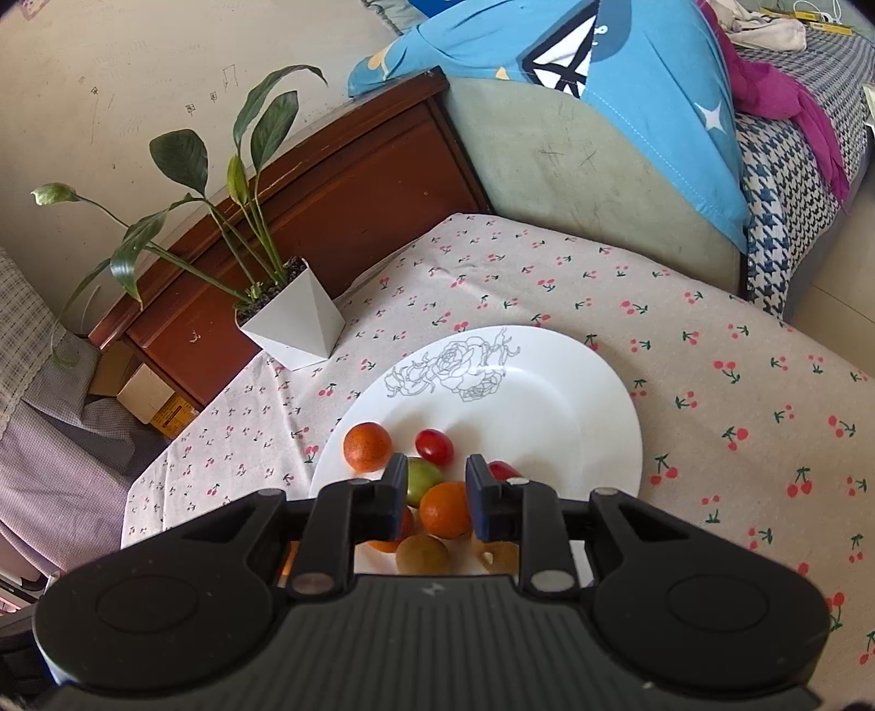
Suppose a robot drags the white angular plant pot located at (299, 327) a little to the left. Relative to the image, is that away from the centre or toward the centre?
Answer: Away from the centre.
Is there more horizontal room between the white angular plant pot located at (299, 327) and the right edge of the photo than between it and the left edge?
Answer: Yes.
